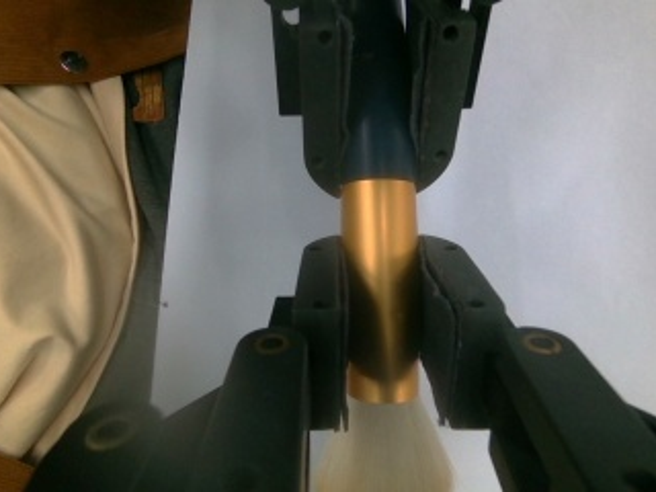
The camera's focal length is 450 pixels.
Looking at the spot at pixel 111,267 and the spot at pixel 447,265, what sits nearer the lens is the spot at pixel 447,265.
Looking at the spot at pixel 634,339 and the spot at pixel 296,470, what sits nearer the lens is the spot at pixel 296,470.
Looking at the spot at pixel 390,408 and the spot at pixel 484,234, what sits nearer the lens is the spot at pixel 390,408.
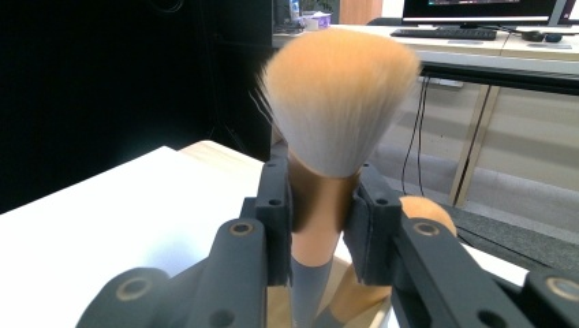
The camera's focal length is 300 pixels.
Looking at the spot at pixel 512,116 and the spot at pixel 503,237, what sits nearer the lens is the spot at pixel 512,116.
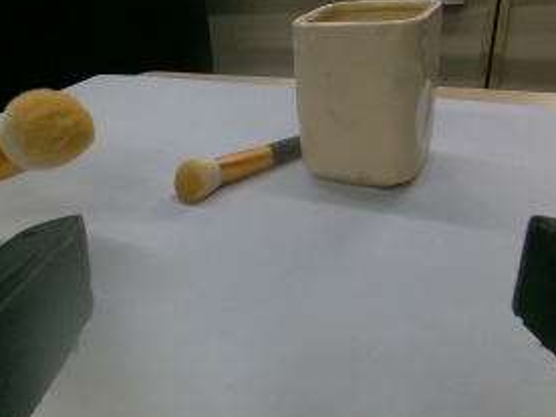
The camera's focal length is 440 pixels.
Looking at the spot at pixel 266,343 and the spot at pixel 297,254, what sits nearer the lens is the spot at pixel 266,343.
